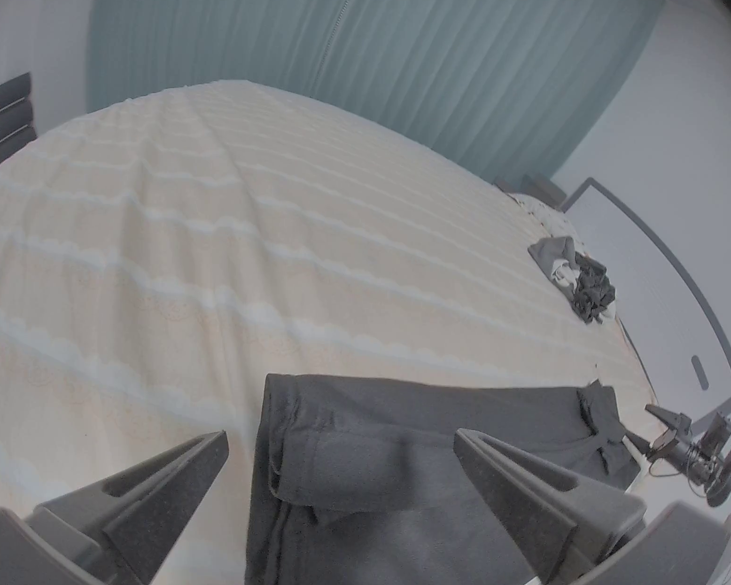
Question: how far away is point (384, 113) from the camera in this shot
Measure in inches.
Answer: Depth: 50.3 in.

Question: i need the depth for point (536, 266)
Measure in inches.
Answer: About 23.7 in from the camera.

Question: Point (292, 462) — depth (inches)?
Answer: Close to 3.8 in.

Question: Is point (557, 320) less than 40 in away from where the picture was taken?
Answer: Yes.

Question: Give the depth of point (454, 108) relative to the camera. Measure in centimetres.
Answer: 124.8 cm, roughly.

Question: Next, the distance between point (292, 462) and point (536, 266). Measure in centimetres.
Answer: ~73.1 cm

